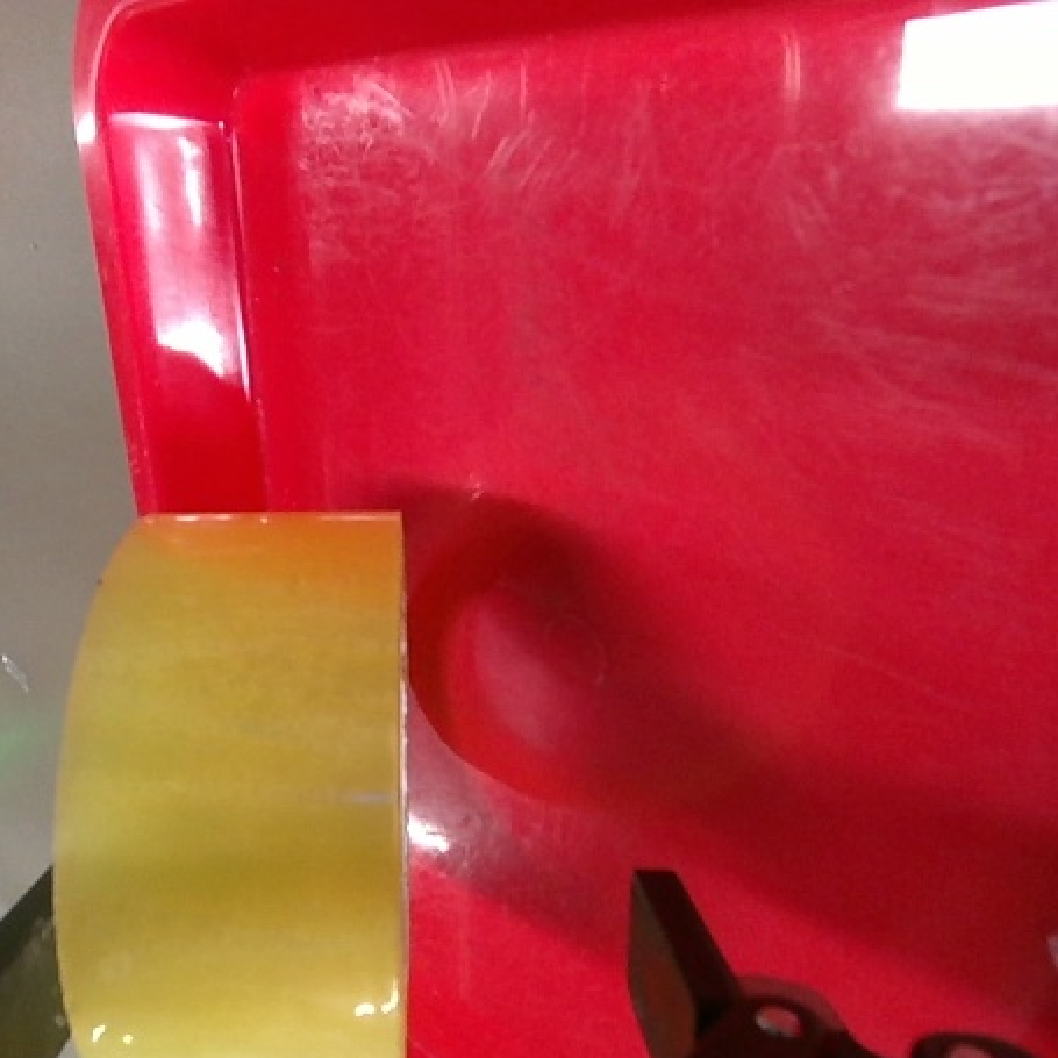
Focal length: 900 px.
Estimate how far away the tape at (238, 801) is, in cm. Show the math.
True size ≈ 4.8 cm
Opposite edges: (56, 806), (405, 806)
Apparent size = 405 - 56 = 349 px
Depth = focal length × true size / apparent size = 900 × 4.8 / 349 = 12.4 cm
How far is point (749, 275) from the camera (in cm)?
13.7
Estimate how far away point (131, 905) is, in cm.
11.8
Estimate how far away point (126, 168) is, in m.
0.212
